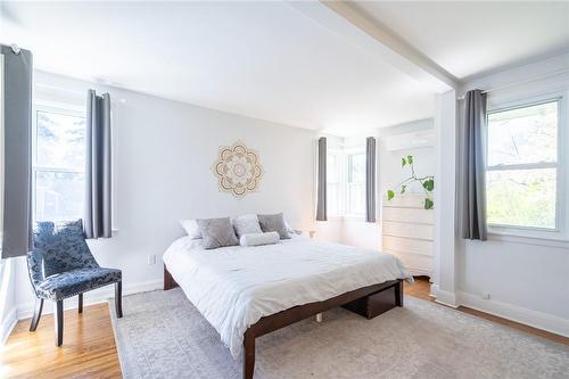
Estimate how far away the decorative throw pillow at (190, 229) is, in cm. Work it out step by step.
Edge pixels: (180, 221), (201, 238)
Real span ≈ 35.2 cm
Apparent span = √((201 - 180)² + (238 - 221)²) = 27 px
Focal length ≈ 260 px
Depth = focal length × real span / apparent span = 260 × 35.2 / 27 = 339.0 cm
